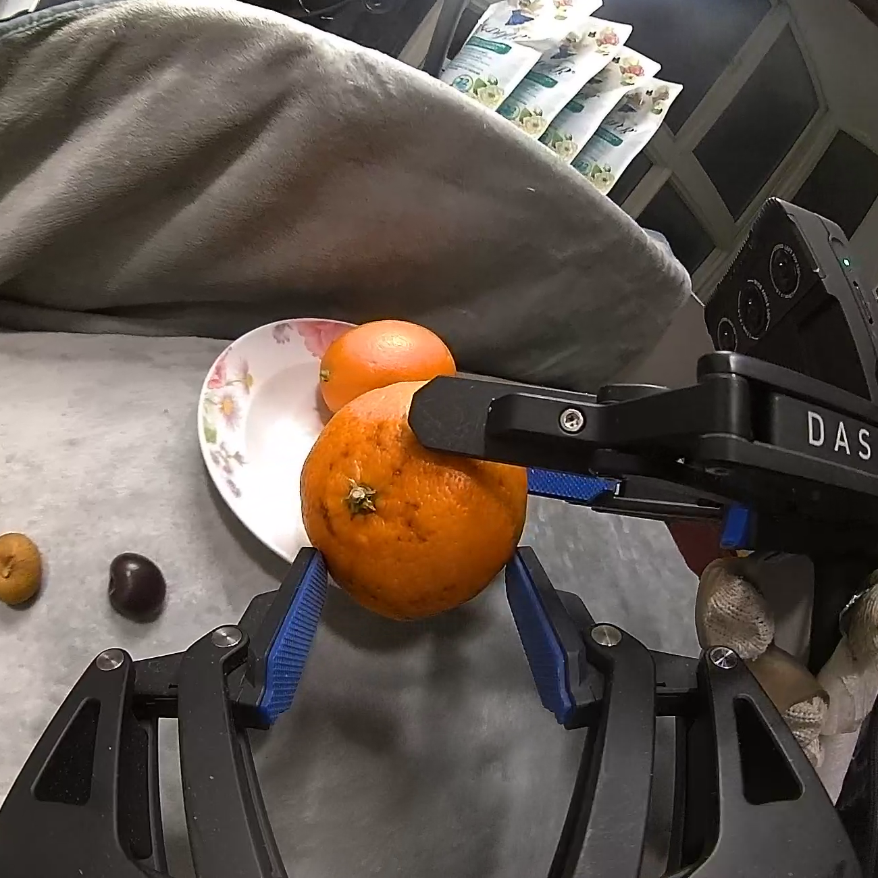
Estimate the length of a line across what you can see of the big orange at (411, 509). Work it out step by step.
True span ≈ 6.4 cm
Endpoints: (321, 432), (491, 578)
Apparent span = sqrt((491 - 321)^2 + (578 - 432)^2) = 224 px
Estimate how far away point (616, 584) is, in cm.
26.8
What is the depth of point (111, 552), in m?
0.132
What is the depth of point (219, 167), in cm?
15.4
